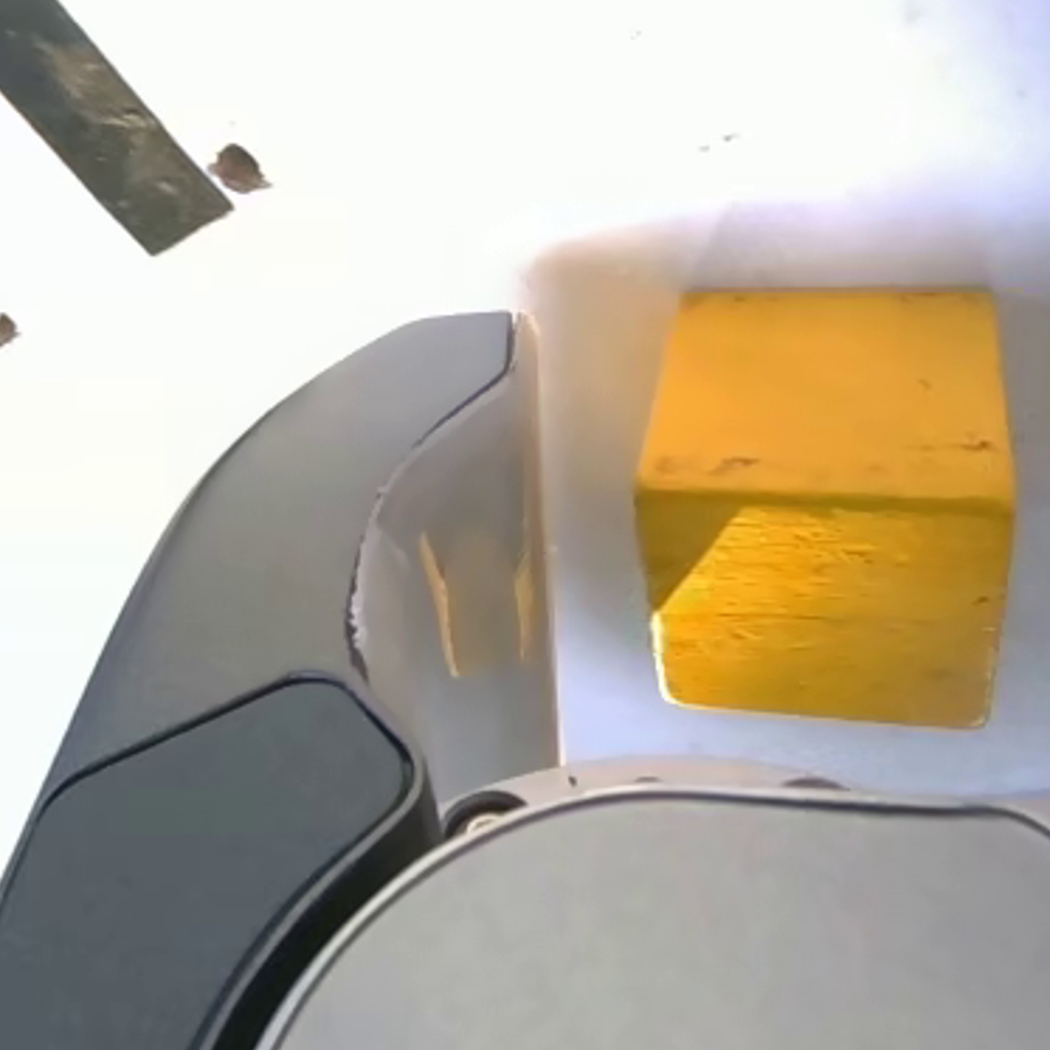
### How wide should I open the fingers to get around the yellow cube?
around 3.6cm

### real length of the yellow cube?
around 5.4cm

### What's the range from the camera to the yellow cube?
around 10.9cm

